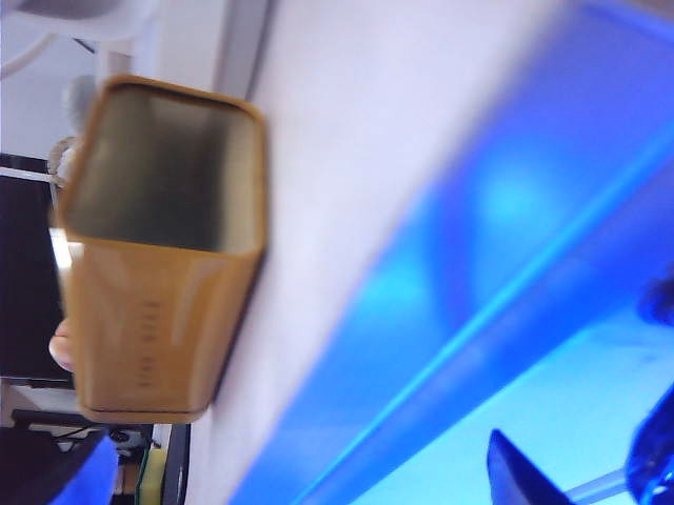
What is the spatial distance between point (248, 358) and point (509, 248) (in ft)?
0.386

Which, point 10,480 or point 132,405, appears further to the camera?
point 10,480

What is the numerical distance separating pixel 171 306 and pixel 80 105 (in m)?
0.442

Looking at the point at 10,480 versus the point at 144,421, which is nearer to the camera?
the point at 144,421

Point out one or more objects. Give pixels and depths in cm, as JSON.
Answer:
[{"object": "yellow box", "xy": [158, 246], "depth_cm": 14.0}]

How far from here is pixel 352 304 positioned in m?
0.080

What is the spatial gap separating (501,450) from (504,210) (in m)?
0.047

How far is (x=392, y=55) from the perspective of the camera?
7.8cm

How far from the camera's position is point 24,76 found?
0.681m

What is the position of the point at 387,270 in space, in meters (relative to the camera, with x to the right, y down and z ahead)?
(0.007, 0.003, 0.071)

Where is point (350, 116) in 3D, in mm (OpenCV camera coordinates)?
(1, -27, 95)

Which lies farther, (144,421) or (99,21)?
(99,21)

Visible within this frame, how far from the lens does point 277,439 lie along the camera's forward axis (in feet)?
0.396

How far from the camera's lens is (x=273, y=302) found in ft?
0.457

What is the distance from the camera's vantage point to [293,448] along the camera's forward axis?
0.126m

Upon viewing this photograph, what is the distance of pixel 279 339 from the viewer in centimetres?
12.6

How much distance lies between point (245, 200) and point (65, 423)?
5.230 ft

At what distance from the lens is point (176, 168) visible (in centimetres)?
16.2
